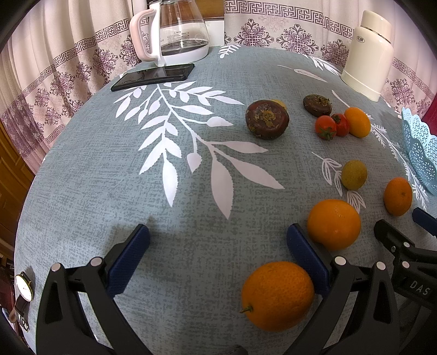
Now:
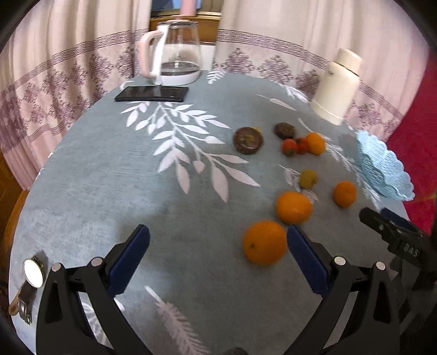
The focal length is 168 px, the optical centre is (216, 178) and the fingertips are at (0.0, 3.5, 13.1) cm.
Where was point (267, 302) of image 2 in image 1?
out of view
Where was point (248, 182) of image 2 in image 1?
[265, 182]
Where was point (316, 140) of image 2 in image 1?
[358, 117]
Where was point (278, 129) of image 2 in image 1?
[307, 103]
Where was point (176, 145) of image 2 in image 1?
[167, 134]
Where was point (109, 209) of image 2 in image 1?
[81, 225]
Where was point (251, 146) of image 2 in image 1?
[270, 127]
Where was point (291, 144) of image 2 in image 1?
[327, 122]
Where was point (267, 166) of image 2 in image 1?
[295, 156]
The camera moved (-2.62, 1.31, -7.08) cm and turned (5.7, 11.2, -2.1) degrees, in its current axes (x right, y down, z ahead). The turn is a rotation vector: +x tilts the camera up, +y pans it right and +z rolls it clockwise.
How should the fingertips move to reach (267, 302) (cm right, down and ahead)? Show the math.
Same point in image 1: out of view, so can't triangulate
Depth ≈ 11.5 cm
Right of the camera ≈ 4.5 cm
Down from the camera ≈ 11.0 cm
Offset = (right, down, depth) − fingertips = (4.5, 11.0, 11.5) − (0.0, 3.5, 13.1) = (4.5, 7.5, -1.6) cm
If I closed now, would that point be between the fingertips? no
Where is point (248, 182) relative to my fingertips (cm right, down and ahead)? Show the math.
Same point in image 1: (265, 182)
Lens distortion: small
Corrected for the turn = (265, 182) rotated by (-5.7, -11.2, 2.1) degrees = (231, 200)
Parallax in y = 200 − 182 = 18 px
Pixels from centre = 200 − 178 = 22 px
Depth = (focal length × move down − pixels from centre × move ahead) / parallax = (168 × 1.31 − 22 × (-7.08)) / 18 = (220.08 − (-155.76)) / 18 = 375.84 / 18 = 20.9 cm
Right of the camera = (x − centre x) × depth / focal length = (248 − 216) × 20.9 / 168 = 4.0 cm
Down from the camera = (y − centre y) × depth / focal length = (182 − 178) × 20.9 / 168 = 0.5 cm
Offset = (right, down, depth) − fingertips = (4.0, 0.5, 20.9) − (0.0, 3.5, 13.1) = (4.0, -3.0, 7.8) cm
If I closed now, would that point be between the fingertips? no
